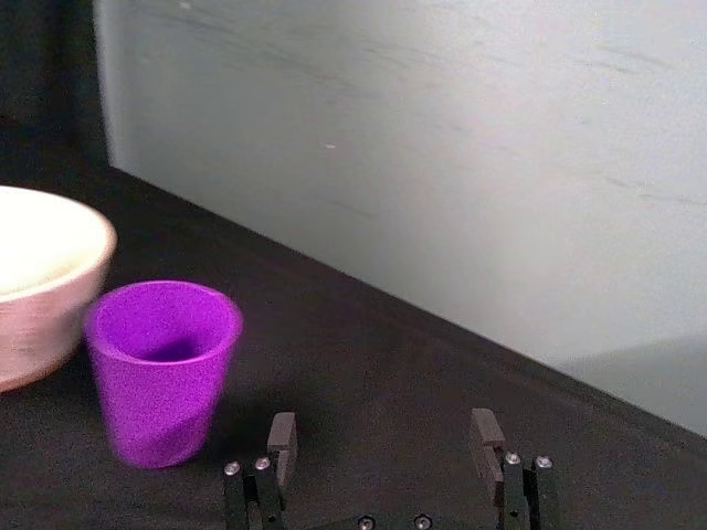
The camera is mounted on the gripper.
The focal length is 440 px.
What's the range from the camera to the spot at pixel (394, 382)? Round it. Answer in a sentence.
I'd say 34 cm.
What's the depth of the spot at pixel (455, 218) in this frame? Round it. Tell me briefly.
Close to 70 cm.
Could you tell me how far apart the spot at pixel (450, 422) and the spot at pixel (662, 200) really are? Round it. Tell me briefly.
~48 cm
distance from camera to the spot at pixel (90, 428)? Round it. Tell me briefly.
About 24 cm.
